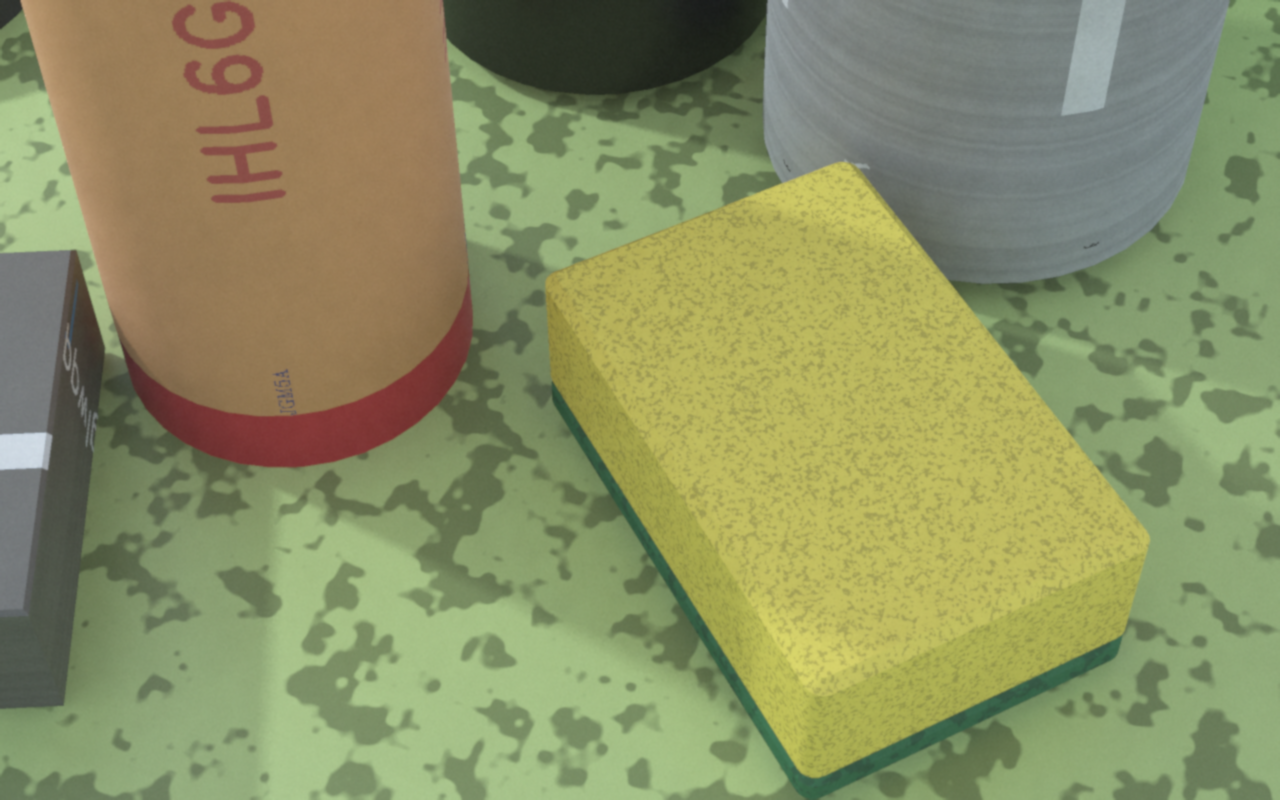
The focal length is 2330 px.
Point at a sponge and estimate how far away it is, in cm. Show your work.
Pixel: (839, 475)
Opposite edges: (693, 218), (1002, 711)
Apparent size = √((1002 − 693)² + (711 − 218)²) = 582 px
Actual size ≈ 9.8 cm
Depth = focal length × actual size / apparent size = 2330 × 9.8 / 582 = 39.2 cm
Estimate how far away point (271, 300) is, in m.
0.377
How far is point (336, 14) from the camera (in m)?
0.337
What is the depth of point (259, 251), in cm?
36.7
